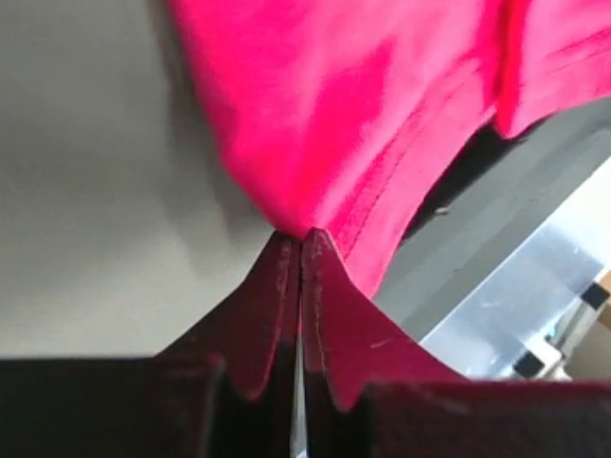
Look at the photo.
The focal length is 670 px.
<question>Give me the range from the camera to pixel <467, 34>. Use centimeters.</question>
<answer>17.4</answer>
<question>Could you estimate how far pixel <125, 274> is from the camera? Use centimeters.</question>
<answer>15.1</answer>
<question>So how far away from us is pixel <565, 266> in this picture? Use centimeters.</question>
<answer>56.3</answer>
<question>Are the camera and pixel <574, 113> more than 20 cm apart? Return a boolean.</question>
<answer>True</answer>
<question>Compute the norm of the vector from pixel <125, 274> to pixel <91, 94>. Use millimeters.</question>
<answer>53</answer>
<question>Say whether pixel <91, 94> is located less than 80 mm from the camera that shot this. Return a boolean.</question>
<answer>False</answer>
